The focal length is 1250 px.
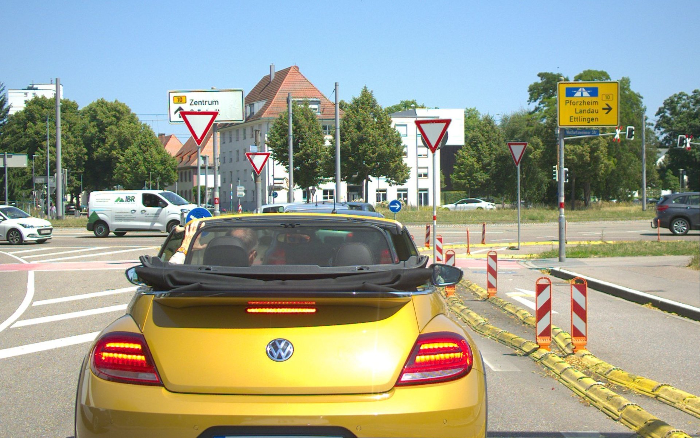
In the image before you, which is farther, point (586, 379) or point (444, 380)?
point (586, 379)

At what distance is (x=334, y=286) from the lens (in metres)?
5.37

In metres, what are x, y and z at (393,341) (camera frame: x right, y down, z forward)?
(0.19, 0.52, 5.12)

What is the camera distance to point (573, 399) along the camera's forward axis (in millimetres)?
9662

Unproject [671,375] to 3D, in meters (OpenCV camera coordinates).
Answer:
(2.88, 1.42, 11.13)

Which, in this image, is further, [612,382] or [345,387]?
[612,382]

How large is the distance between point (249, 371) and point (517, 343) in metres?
8.31

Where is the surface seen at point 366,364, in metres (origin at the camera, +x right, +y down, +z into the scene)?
(0.08, 0.60, 5.02)

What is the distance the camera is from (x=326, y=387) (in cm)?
488

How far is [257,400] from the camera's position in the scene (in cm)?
486

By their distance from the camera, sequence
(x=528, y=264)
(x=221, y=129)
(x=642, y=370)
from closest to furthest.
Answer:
(x=642, y=370)
(x=221, y=129)
(x=528, y=264)

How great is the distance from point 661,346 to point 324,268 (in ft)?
26.2

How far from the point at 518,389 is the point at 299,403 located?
5586 millimetres

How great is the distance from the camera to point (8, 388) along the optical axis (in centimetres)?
1033

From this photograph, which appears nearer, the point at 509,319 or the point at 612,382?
the point at 612,382

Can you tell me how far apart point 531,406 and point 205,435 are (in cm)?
498

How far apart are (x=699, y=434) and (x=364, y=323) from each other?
3.97 m

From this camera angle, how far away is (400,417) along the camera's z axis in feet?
16.0

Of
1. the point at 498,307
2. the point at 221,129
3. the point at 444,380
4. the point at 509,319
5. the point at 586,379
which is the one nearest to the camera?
the point at 444,380

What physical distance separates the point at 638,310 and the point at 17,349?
905 centimetres

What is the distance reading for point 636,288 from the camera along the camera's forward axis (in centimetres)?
2055

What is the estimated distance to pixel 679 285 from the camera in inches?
817

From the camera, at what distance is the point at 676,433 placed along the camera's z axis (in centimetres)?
785
